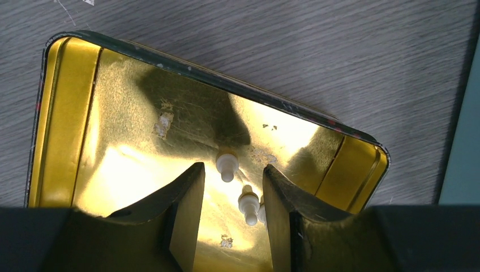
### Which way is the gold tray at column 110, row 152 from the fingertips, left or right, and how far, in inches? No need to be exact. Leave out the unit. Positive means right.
-3

